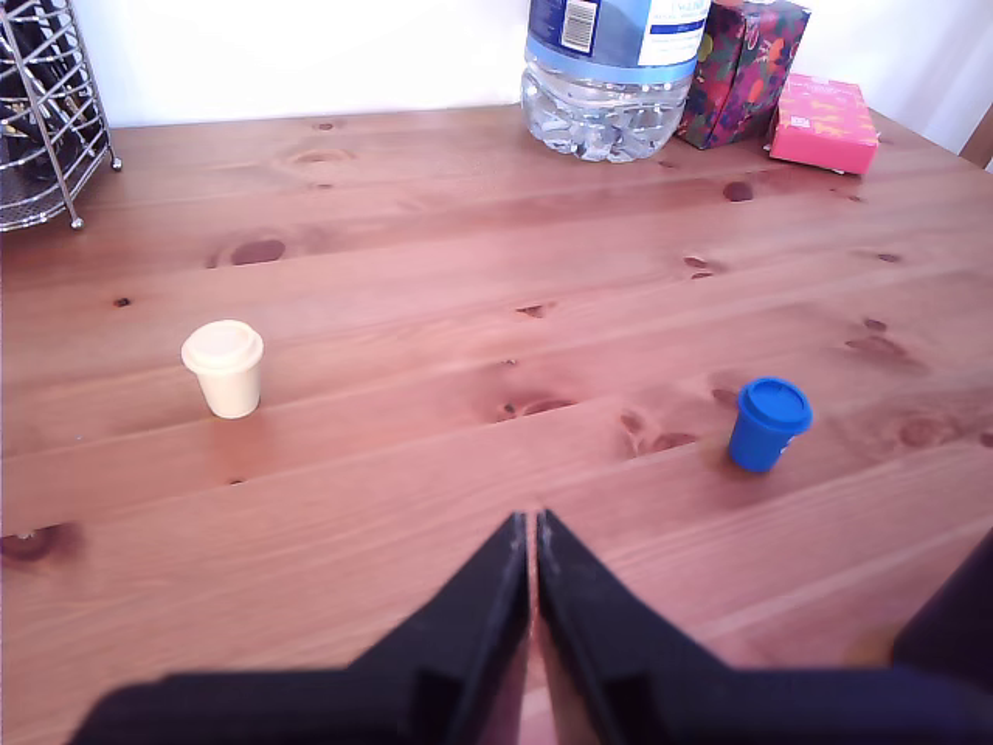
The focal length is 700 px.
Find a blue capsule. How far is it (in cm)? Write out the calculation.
Pixel: (768, 424)
Edges: (730, 457), (795, 386)
Apparent span = √((795 - 730)² + (457 - 386)²) = 96 px
True span ≈ 5.0 cm
Distance = focal length · true span / apparent span = 700 · 5.0 / 96 = 36.5 cm
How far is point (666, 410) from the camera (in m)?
0.40
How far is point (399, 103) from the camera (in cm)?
67.1
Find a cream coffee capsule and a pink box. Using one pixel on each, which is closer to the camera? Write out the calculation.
Cream coffee capsule: at (225, 368), depth ≈ 33.6 cm
Pink box: at (823, 123), depth ≈ 66.2 cm
Depths: 33.6 < 66.2
Answer: cream coffee capsule
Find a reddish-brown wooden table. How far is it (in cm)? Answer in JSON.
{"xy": [467, 311], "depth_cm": 45.6}
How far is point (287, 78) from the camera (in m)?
0.62
